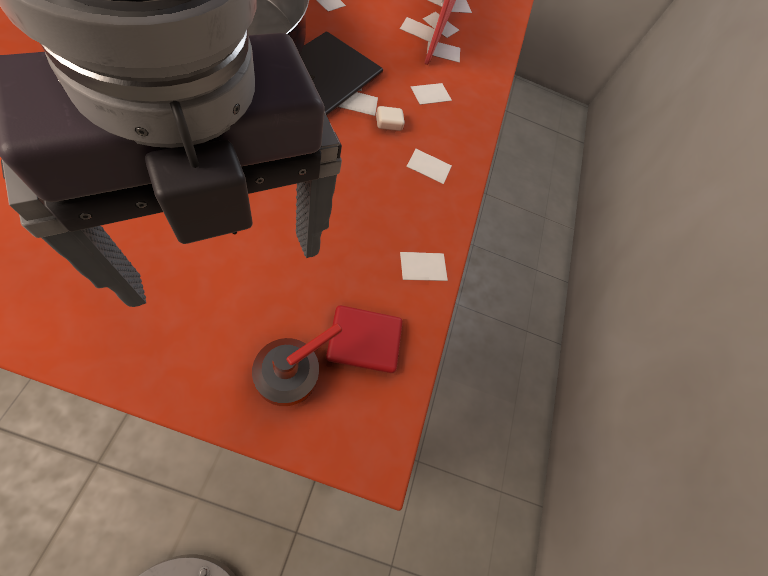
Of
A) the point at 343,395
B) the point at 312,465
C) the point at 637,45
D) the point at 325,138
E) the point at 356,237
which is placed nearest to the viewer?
the point at 325,138

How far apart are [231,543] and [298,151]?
1.287 metres

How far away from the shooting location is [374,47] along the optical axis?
1009mm

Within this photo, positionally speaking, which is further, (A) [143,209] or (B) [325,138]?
(B) [325,138]

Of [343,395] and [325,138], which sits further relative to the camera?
[343,395]

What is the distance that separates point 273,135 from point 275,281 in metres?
0.558

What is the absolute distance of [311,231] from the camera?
10.66 inches

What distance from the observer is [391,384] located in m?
0.668

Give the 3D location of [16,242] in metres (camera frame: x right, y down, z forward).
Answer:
(-0.589, -0.073, 0.638)

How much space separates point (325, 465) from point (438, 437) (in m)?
0.843

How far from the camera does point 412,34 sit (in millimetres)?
1060

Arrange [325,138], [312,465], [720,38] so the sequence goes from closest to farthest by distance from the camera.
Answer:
1. [325,138]
2. [312,465]
3. [720,38]

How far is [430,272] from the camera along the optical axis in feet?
2.527

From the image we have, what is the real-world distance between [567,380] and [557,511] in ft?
1.448

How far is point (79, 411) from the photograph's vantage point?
3.859 ft

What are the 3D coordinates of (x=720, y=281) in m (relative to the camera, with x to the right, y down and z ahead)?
(0.840, -0.016, 0.994)

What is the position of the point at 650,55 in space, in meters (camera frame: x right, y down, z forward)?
(1.198, -1.045, 1.788)

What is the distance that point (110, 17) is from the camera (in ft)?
0.321

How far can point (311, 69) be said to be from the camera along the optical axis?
0.912 m

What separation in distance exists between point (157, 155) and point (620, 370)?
137.7 cm

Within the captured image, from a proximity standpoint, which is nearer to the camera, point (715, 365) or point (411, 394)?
point (411, 394)

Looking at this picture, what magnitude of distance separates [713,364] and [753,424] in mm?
165

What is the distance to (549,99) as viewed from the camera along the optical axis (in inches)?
87.99
